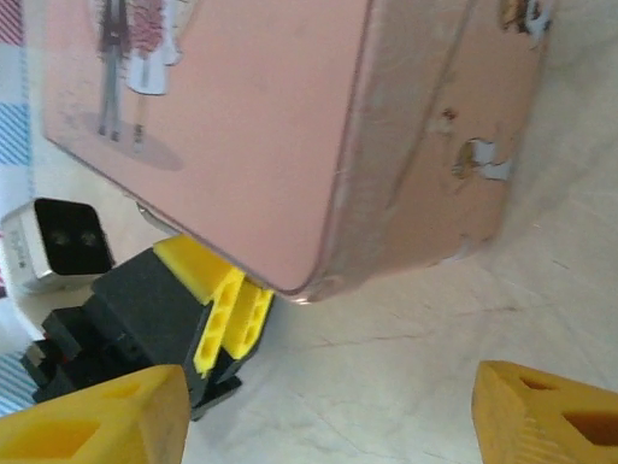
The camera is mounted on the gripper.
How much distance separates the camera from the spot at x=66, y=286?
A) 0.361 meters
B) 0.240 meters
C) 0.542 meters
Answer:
B) 0.240 meters
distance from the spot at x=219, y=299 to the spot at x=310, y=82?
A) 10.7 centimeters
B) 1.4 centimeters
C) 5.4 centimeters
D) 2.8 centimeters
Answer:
A) 10.7 centimeters
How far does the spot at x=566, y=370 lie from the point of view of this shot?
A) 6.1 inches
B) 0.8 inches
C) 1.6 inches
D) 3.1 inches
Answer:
A) 6.1 inches
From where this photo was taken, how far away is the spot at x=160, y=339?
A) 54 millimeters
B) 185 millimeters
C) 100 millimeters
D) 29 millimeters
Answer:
B) 185 millimeters
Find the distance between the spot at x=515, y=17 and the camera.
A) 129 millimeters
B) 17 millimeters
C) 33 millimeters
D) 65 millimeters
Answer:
A) 129 millimeters
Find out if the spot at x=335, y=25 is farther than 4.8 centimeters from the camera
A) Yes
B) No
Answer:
A) Yes
